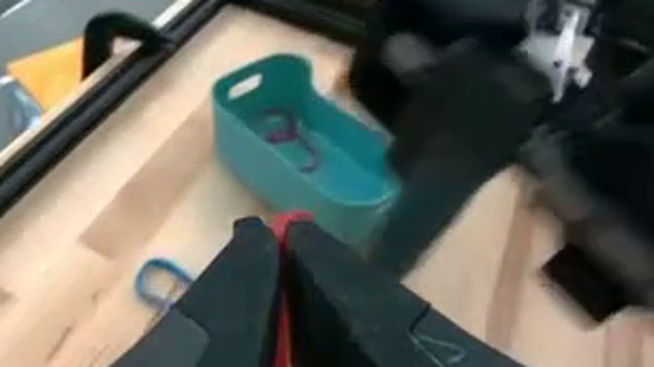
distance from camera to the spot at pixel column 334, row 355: 7.7 cm
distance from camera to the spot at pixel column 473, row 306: 49.1 cm
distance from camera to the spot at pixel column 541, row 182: 20.0 cm
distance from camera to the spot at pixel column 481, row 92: 18.7 cm
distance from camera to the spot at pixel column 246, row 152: 48.8 cm
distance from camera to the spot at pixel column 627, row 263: 19.4 cm
